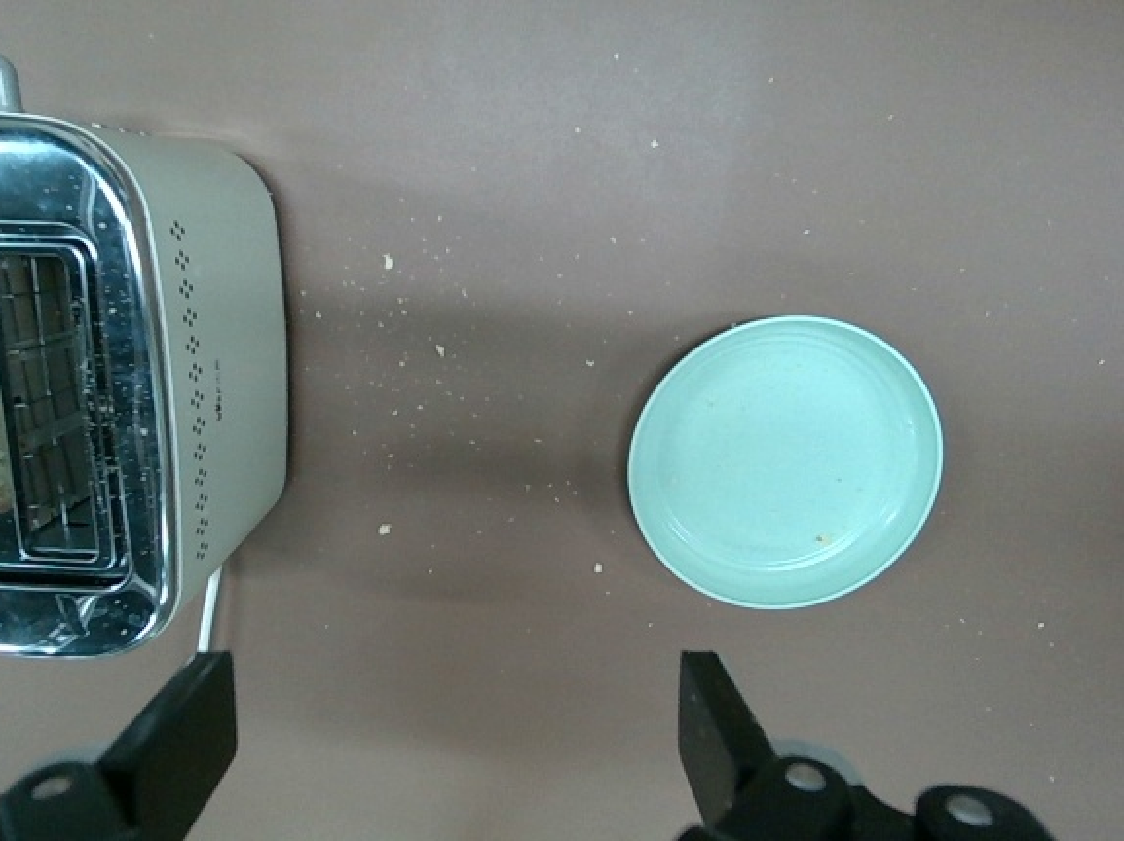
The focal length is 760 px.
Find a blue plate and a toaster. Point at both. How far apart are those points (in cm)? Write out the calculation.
Blue plate: pixel (787, 442), depth ≈ 49.6 cm
Toaster: pixel (104, 255), depth ≈ 30.6 cm
Offset across the image ≈ 36.1 cm
Depth offset = 49.6 − 30.6 = 19.0 cm
Straight-line distance = √(offset across the image² + depth offset²) = √(36.1² + 19.0²) = 40.8 cm
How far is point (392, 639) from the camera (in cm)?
55.0
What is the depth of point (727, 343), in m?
0.477
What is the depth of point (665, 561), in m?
0.500
